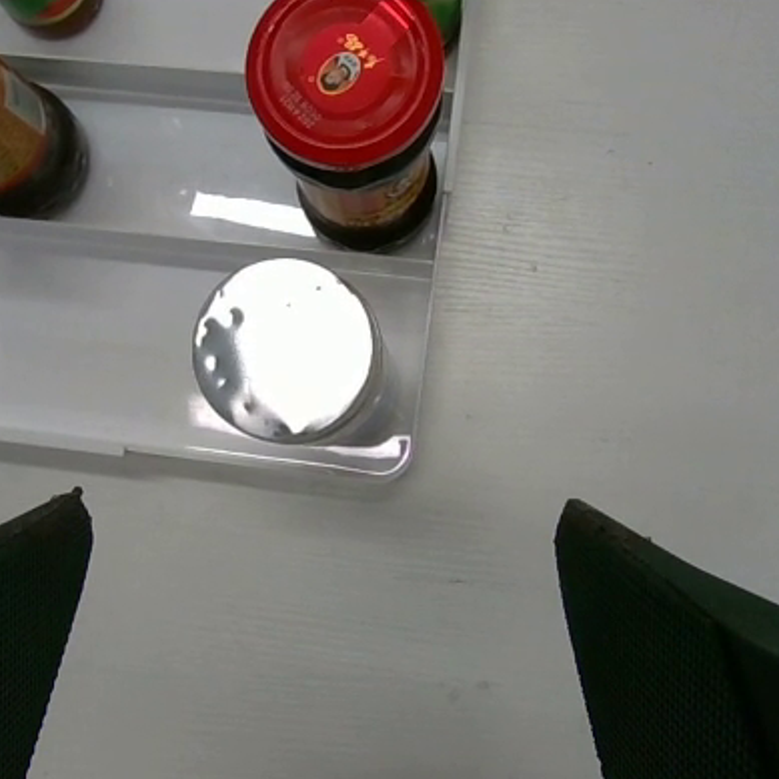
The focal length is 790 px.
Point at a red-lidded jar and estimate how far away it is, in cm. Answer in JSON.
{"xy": [345, 59], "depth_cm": 25.7}
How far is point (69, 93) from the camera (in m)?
0.407
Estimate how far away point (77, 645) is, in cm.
40.4
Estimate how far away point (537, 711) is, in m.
0.380
